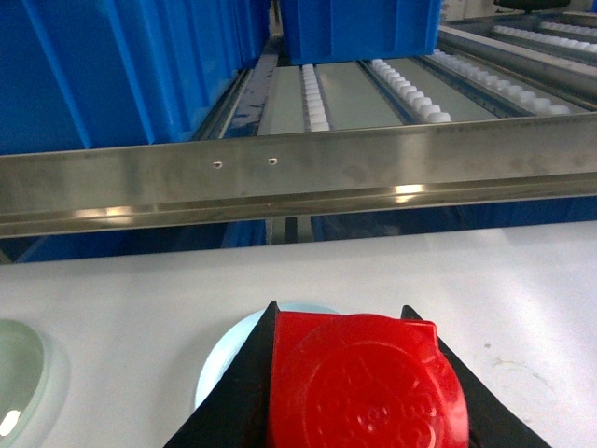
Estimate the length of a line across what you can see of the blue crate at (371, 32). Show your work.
Physical span ≈ 31.9 cm
Edges: (284, 32), (437, 32)
Span in the image = 437 - 284 = 153 px
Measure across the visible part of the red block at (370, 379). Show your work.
Physical span ≈ 3.2 cm
Edges: (271, 379), (457, 379)
Span in the image = 457 - 271 = 186 px
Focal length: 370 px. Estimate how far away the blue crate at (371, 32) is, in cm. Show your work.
Distance from the camera = focal length · physical span / span in the image = 370 · 31.9 / 153 = 77.1 cm
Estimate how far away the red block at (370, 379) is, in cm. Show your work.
Distance from the camera = focal length · physical span / span in the image = 370 · 3.2 / 186 = 6.4 cm
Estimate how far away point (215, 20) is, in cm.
53.5
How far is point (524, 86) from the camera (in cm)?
59.4
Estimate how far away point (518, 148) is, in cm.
38.6
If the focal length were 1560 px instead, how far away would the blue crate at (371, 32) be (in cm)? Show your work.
Distance from the camera = focal length · physical span / span in the image = 1560 · 31.9 / 153 = 325.3 cm
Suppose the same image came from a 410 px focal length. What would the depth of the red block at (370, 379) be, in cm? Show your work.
Distance from the camera = focal length · physical span / span in the image = 410 · 3.2 / 186 = 7.1 cm
